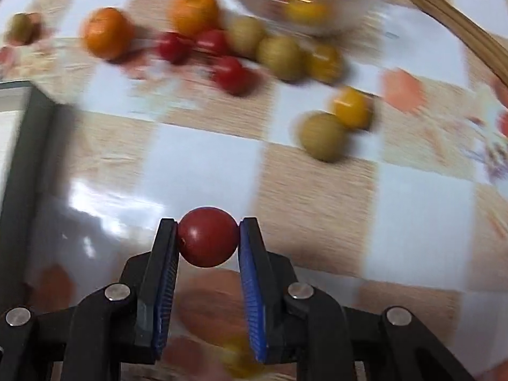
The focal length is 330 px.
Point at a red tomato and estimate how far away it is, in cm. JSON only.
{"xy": [207, 236], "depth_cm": 11.0}
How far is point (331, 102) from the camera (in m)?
0.169
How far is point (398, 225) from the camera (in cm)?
15.1
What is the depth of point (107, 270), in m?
0.175
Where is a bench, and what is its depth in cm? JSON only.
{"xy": [402, 187], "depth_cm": 15.7}
